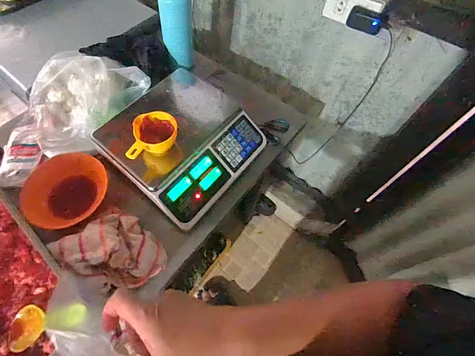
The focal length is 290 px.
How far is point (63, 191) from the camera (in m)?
0.620
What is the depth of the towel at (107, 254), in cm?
54.6
